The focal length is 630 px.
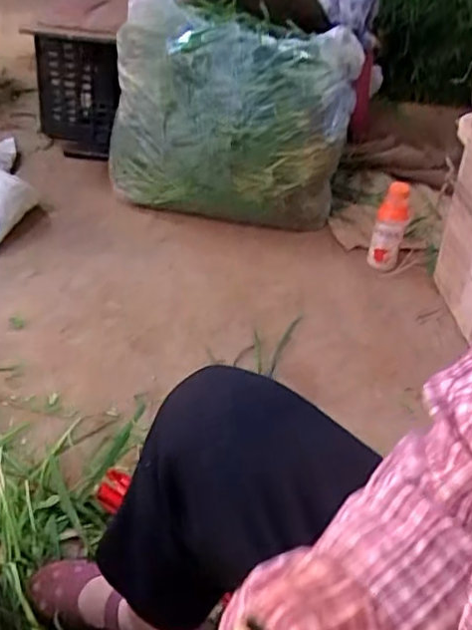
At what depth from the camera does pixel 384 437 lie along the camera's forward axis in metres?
1.05

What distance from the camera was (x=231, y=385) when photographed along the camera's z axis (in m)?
0.49

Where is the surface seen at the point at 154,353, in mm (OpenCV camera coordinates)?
(-157, 74, 1212)

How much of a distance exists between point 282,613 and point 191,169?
3.916ft

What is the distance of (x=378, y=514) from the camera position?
0.35 m

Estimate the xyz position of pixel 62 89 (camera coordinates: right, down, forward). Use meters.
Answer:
(-0.454, -0.589, 1.654)

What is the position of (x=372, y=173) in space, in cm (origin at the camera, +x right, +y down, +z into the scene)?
(36.9, -38.0, 172.8)

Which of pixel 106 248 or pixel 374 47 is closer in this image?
pixel 106 248

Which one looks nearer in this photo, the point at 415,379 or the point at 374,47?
the point at 415,379

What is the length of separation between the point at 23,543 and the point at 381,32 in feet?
6.14

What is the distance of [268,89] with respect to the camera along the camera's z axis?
1.31 meters

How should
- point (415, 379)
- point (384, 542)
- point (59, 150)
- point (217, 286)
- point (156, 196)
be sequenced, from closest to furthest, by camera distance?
point (384, 542), point (415, 379), point (217, 286), point (156, 196), point (59, 150)

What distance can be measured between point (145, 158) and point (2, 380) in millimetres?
647

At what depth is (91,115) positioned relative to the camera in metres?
1.71

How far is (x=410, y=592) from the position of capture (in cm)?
32.8

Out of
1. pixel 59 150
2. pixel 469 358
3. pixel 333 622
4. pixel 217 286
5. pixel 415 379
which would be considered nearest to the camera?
pixel 333 622

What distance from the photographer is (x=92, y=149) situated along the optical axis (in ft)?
5.80

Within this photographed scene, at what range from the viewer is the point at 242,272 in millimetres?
1362

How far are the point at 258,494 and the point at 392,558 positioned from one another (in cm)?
15.8

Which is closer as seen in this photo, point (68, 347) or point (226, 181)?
point (68, 347)

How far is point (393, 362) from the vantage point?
1.17 meters

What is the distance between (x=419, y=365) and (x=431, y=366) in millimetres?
29

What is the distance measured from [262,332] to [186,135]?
1.512 ft
